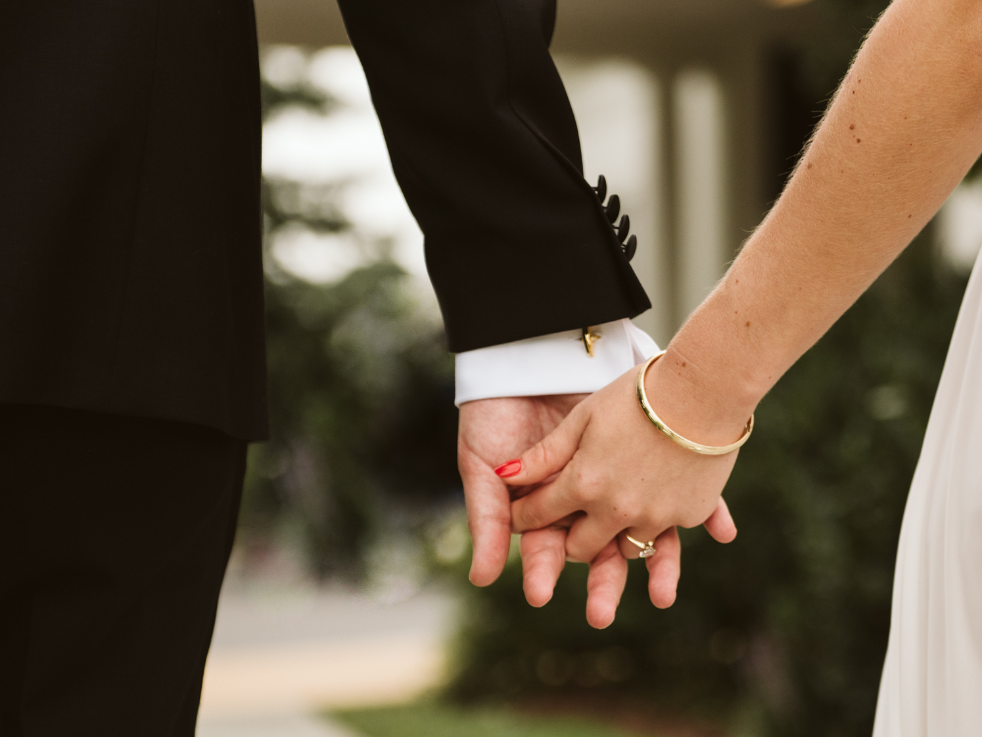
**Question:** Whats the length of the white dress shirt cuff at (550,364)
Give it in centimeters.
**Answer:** It measures roughly 10.4 cm.

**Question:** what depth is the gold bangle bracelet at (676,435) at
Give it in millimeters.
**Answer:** That's 934 mm.

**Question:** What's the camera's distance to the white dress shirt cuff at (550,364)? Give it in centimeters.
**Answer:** The camera is 98.6 cm from the white dress shirt cuff at (550,364).

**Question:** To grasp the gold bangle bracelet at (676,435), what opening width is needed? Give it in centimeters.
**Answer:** 5.4 cm or so.

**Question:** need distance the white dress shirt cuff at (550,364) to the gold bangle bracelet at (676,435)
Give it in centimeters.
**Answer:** approx 9.0 cm

